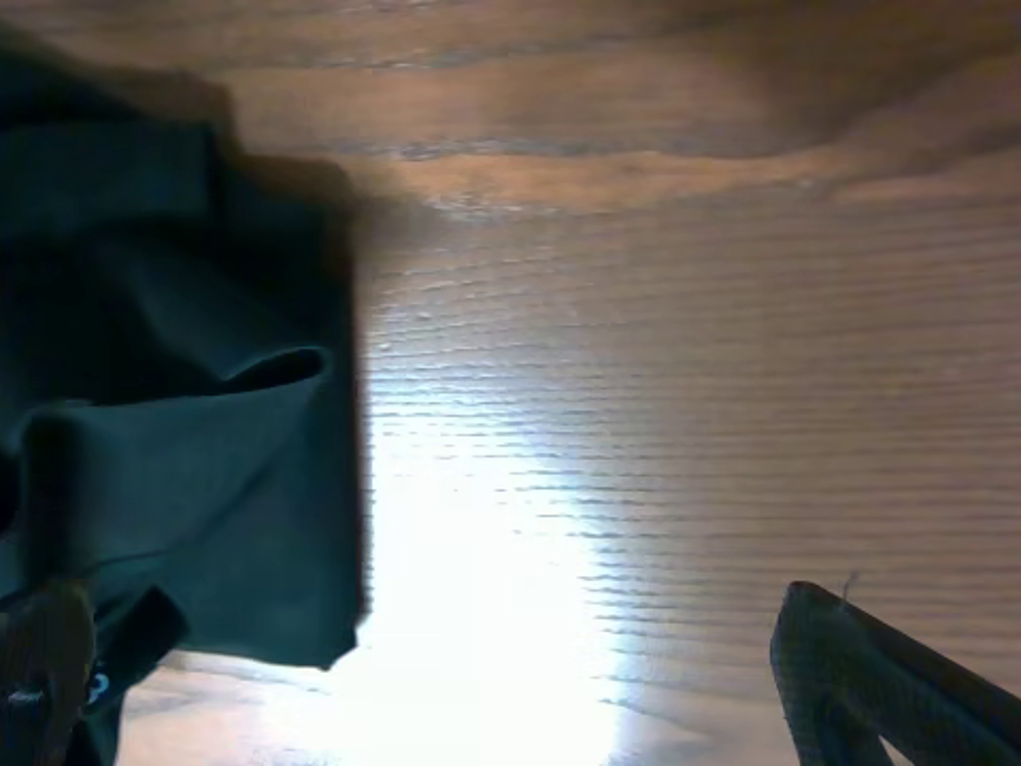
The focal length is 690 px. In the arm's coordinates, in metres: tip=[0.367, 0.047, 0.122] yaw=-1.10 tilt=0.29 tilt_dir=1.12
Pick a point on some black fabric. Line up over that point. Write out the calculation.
Black fabric: pixel (60, 386)
Where the gripper would land: (509, 406)
Gap right in the picture ≈ -0.107 m
Gap up in the picture ≈ 0.017 m
Picture right, in the arm's axes = (cos(yaw), sin(yaw)) = (cos(-1.10), sin(-1.10)) = (0.454, -0.891)
Picture up, in the arm's axes = (-sin(yaw), cos(yaw)) = (0.891, 0.454)
Move = gap right × picture right + gap up × picture up = -0.107 × (0.454, -0.891) + 0.017 × (0.891, 0.454) = (-0.033, 0.103) m
New position = tip + move = (0.367, 0.047) + (-0.033, 0.103) = (0.334, 0.150) m
Distance to move = √((-0.033)² + 0.103²) = 0.108 m
Lined up before moving (within 0.02 m)? 0.108 ≥ 0.02, so no
